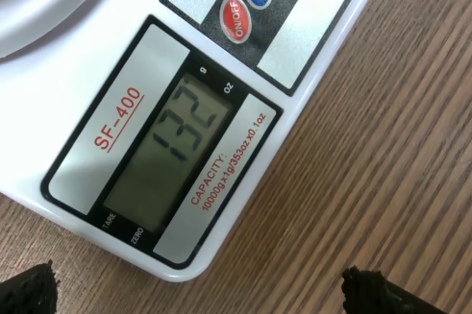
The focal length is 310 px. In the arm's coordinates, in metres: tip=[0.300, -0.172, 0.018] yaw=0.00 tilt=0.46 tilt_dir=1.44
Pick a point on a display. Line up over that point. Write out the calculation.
Display: pixel (146, 191)
Where the gripper would land: (203, 269)
Offset right in the image ≈ -0.020 m
Offset up in the image ≈ 0.027 m
Image right, in the arm's axes = (cos(yaw), sin(yaw)) = (cos(0.00), sin(0.00)) = (1.000, 0.000)
Image up, in the arm's axes = (-sin(yaw), cos(yaw)) = (0.000, 1.000)
Move = offset right × image right + offset up × image up = -0.020 × (1.000, 0.000) + 0.027 × (0.000, 1.000) = (-0.020, 0.027) m
Goal = tip + move = (0.300, -0.172) + (-0.020, 0.027) = (0.280, -0.145) m
Length of the move = √((-0.020)² + 0.027²) = 0.034 m
Lined up before moving (within 0.02 m)? 0.034 ≥ 0.02, so no
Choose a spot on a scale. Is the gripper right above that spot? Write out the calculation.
Scale: pixel (123, 124)
Where the gripper would land: (203, 269)
Offset right in the image ≈ -0.027 m
Offset up in the image ≈ 0.049 m
Image right, in the arm's axes = (cos(yaw), sin(yaw)) = (cos(0.00), sin(0.00)) = (1.000, 0.000)
Image up, in the arm's axes = (-sin(yaw), cos(yaw)) = (0.000, 1.000)
Move = offset right × image right + offset up × image up = -0.027 × (1.000, 0.000) + 0.049 × (0.000, 1.000) = (-0.027, 0.049) m
Goal = tip + move = (0.300, -0.172) + (-0.027, 0.049) = (0.273, -0.123) m
Length of the move = √((-0.027)² + 0.049²) = 0.056 m
Lined up (within 0.02 m)? 0.056 ≥ 0.02, so no
